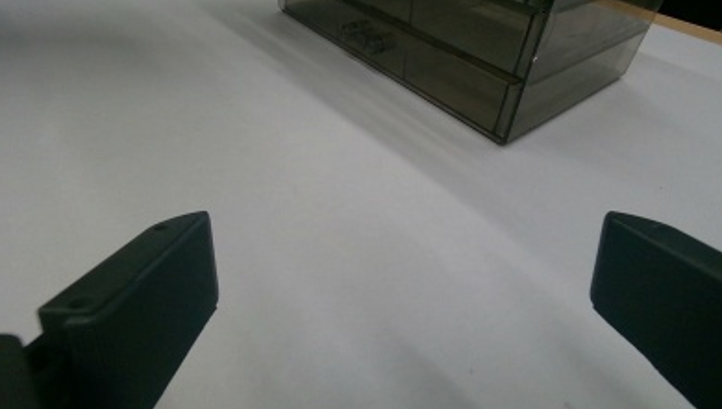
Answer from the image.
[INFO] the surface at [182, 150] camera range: 20.2 cm.
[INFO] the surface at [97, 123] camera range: 21.7 cm.
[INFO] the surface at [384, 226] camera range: 16.9 cm.
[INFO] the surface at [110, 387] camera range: 5.6 cm.
